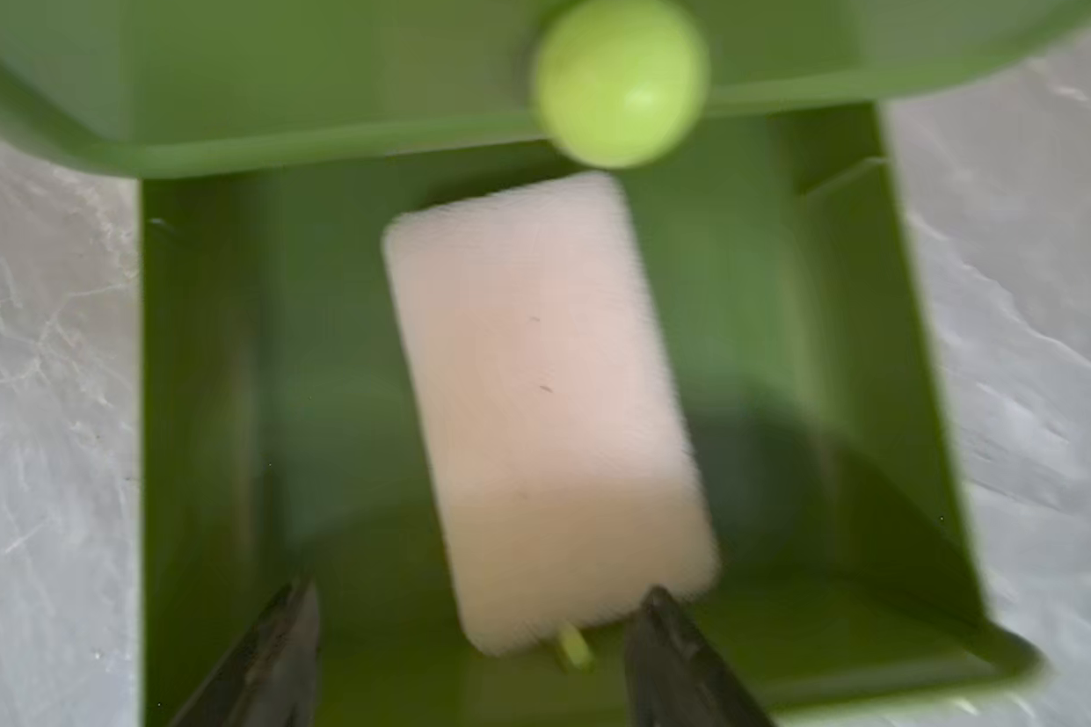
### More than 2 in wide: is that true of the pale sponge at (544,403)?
yes

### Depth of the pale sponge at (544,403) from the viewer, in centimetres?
16.2 cm

